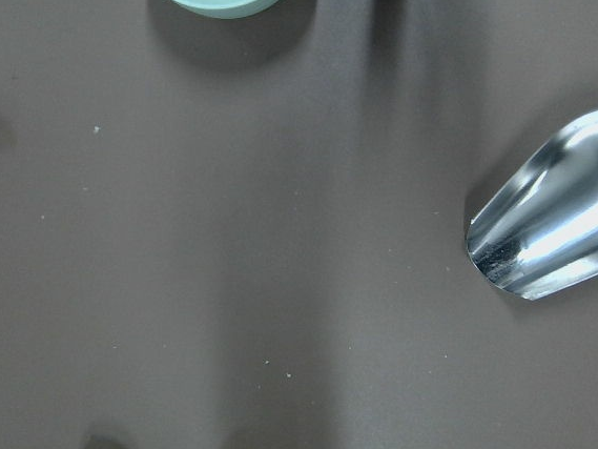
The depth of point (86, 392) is 39 centimeters.
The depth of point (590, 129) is 33 centimeters.
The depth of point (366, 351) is 36 centimeters.
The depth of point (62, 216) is 39 centimeters.
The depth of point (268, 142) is 38 centimeters.
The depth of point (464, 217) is 36 centimeters.
